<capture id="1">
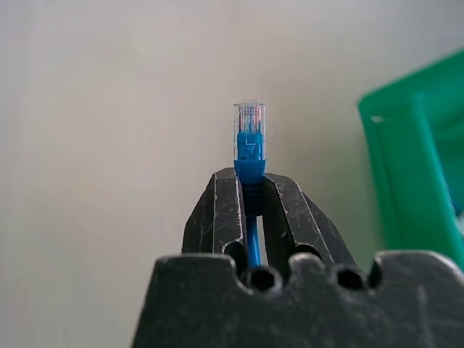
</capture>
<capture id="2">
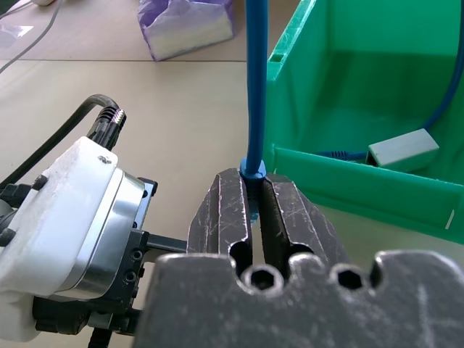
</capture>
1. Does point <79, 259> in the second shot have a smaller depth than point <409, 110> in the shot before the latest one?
yes
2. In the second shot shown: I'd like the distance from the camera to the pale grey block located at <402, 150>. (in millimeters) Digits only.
176
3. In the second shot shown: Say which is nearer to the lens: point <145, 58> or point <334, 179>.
point <334, 179>
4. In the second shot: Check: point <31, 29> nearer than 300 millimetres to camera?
no
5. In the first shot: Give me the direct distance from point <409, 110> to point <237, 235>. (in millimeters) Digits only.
114
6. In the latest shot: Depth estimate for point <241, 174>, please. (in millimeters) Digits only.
90
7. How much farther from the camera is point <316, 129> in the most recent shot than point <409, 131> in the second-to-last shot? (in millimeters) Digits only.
92
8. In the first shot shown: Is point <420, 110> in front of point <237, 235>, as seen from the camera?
no
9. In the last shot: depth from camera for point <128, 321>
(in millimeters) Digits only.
127
